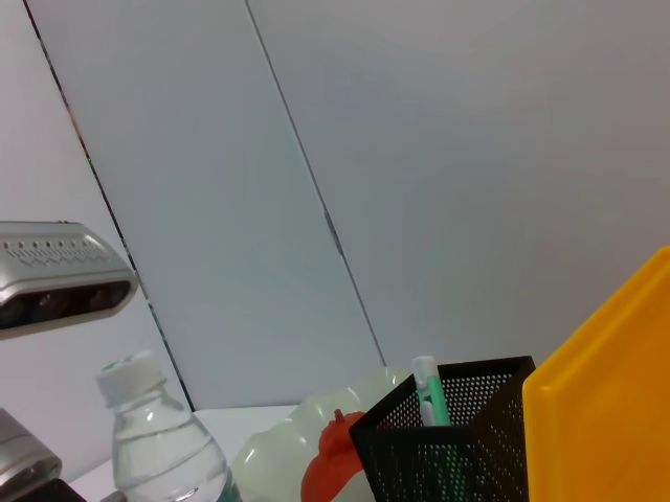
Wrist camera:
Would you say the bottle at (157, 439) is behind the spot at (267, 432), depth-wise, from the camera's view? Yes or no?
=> no
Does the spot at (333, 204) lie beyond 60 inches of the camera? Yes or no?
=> no
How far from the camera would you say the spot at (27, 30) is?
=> 91.3 centimetres
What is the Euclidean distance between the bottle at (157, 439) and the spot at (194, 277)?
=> 53.9 centimetres
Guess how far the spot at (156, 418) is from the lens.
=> 34.0 centimetres
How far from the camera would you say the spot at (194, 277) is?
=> 86.1 centimetres
